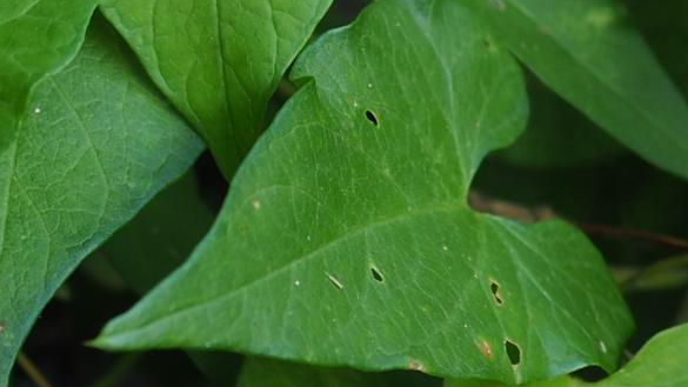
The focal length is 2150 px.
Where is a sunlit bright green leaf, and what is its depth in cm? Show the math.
Position in the image: (386, 222)
Opposite edges: (105, 331), (569, 227)
Size in the image = √((569 − 105)² + (331 − 227)²) = 476 px
True size ≈ 5.0 cm
Depth = focal length × true size / size in the image = 2150 × 5.0 / 476 = 22.6 cm
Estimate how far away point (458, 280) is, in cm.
22.8
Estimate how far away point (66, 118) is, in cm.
22.7
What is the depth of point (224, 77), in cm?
22.4
